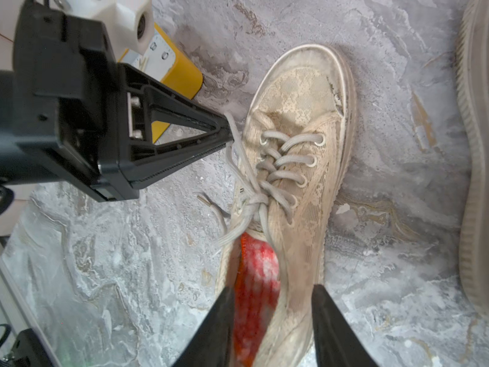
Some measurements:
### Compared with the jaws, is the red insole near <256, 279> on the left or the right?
left

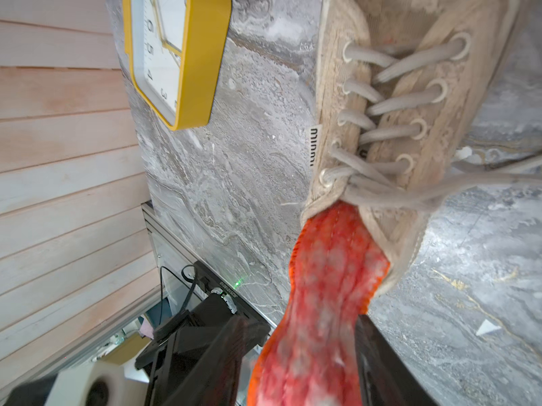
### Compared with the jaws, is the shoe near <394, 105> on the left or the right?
right

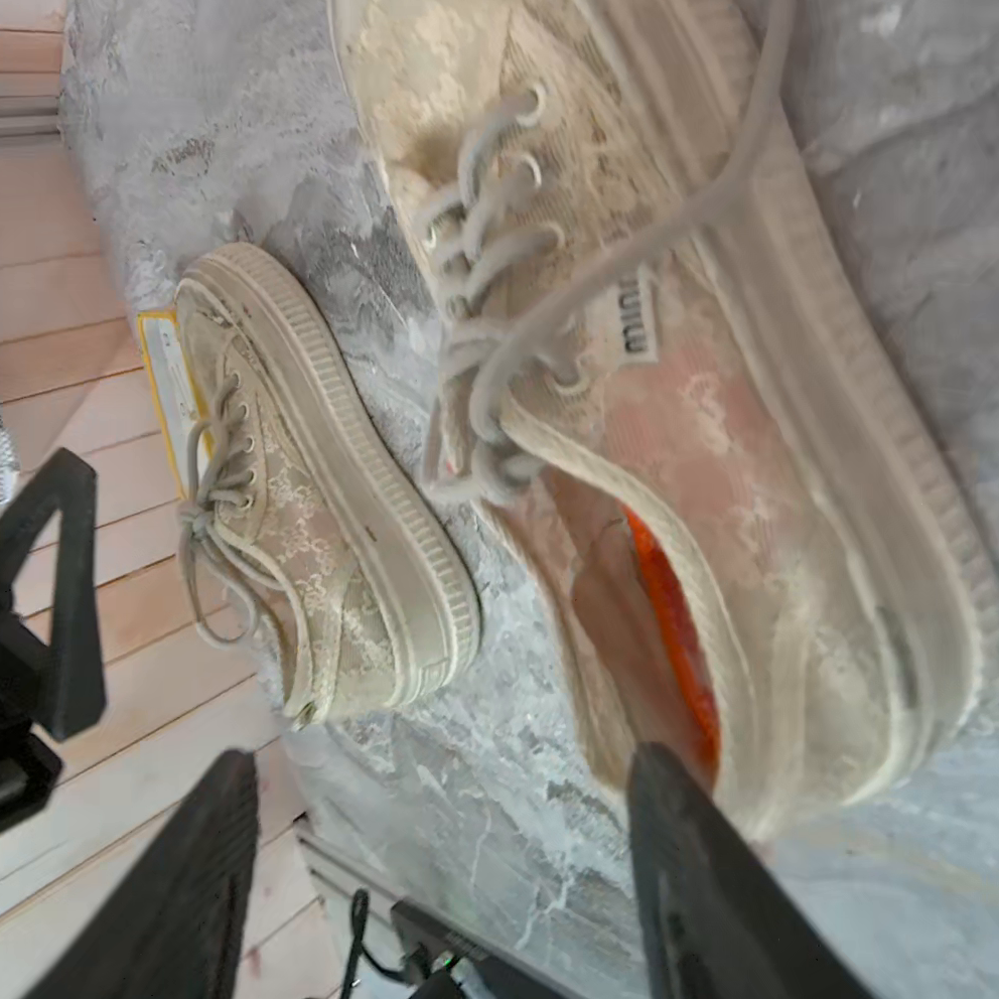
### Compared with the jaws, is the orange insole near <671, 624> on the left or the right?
right

